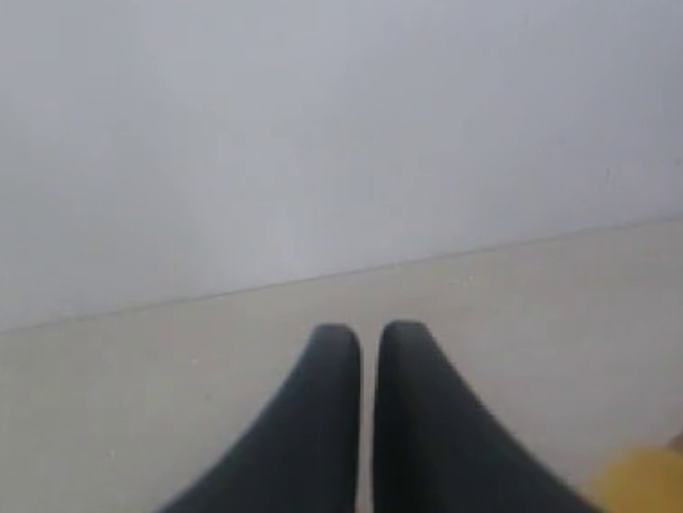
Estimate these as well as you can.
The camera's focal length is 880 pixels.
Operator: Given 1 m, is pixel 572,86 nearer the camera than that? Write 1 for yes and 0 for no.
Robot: 1
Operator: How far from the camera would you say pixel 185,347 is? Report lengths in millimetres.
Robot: 699 mm
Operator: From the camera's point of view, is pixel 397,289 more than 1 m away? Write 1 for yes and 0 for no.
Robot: 0
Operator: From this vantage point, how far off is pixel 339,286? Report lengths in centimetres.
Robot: 73.0 cm
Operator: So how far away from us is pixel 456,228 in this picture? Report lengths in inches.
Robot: 28.3 in
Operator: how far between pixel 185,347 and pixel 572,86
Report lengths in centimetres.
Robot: 35.9 cm
